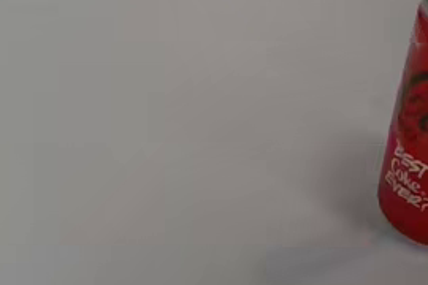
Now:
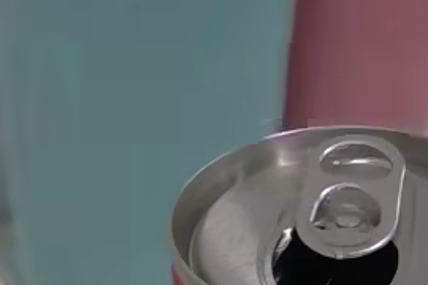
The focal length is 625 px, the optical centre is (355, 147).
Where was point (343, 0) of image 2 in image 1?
out of view
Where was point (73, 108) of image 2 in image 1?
out of view
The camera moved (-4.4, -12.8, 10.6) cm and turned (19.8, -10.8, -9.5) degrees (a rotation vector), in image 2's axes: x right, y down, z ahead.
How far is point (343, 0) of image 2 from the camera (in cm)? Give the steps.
Same point in image 1: out of view, so can't triangulate
Estimated depth ≈ 38.5 cm
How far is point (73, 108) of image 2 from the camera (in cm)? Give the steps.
Same point in image 1: out of view, so can't triangulate
Estimated depth ≈ 27.5 cm
